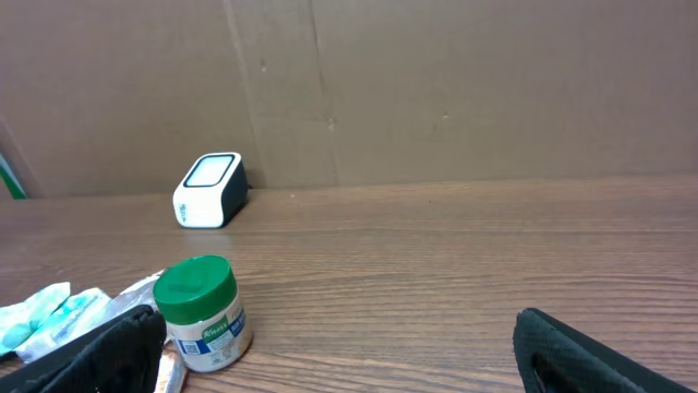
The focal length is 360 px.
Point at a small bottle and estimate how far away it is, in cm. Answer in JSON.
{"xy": [197, 298], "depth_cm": 28.1}
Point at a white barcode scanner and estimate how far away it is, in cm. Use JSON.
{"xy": [209, 198], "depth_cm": 54.6}
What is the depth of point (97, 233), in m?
0.613
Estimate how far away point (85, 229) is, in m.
0.635
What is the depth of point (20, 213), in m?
0.761
